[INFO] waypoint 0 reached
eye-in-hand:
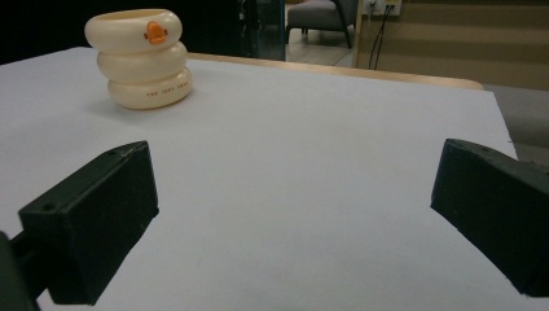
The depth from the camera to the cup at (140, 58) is 12.0 inches.
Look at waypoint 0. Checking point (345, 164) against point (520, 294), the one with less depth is point (520, 294).
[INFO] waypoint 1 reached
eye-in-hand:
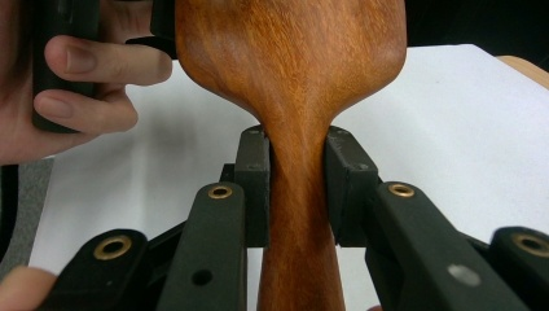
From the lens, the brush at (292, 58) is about 3.2 inches away.
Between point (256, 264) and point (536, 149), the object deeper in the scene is point (536, 149).
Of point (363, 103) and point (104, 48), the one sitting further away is point (363, 103).
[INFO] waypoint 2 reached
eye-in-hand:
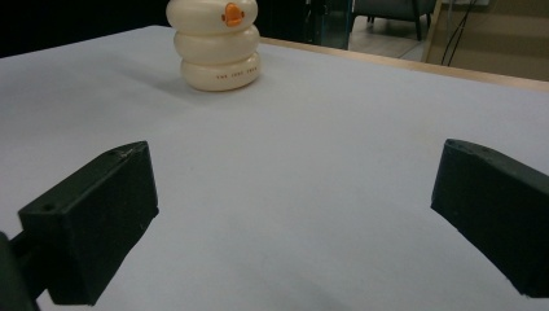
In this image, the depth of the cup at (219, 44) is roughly 12.0 inches.
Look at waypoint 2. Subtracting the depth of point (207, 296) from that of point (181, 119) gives 5.9 inches.
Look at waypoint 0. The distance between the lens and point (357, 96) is 13.4 inches.
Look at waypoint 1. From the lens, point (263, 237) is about 2.9 inches away.
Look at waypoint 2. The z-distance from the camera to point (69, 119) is 11.9 inches.
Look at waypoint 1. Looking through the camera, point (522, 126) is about 10.9 inches away.
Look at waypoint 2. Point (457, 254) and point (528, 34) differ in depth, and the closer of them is point (457, 254).
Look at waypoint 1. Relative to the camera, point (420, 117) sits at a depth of 10.6 inches.
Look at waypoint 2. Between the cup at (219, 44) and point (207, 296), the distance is 10.0 inches.
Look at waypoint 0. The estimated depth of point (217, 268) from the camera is 6.2 inches.
